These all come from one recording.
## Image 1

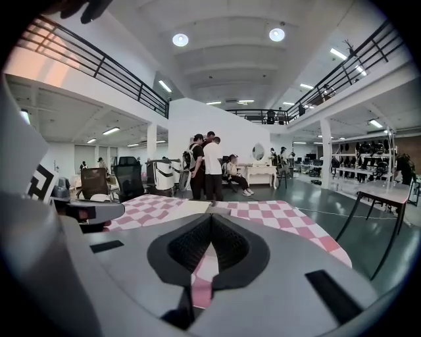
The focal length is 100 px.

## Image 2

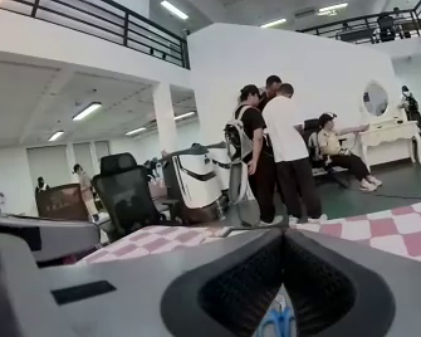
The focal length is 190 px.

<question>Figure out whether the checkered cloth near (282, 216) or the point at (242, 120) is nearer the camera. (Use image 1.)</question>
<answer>checkered cloth near (282, 216)</answer>
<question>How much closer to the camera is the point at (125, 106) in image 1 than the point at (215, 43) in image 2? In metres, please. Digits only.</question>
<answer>1.62</answer>
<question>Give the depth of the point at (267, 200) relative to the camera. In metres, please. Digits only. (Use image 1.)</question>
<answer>2.16</answer>
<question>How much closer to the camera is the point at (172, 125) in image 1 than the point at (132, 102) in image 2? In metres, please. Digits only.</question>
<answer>1.18</answer>
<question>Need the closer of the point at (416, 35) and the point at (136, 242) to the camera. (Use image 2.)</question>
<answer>point at (136, 242)</answer>
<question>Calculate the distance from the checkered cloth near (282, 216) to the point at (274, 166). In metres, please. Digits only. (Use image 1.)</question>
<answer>2.98</answer>
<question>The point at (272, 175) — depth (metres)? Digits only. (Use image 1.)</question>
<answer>2.99</answer>
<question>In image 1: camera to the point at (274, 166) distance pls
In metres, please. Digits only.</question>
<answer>2.88</answer>
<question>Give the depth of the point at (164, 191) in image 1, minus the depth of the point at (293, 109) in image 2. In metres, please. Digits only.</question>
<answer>0.96</answer>
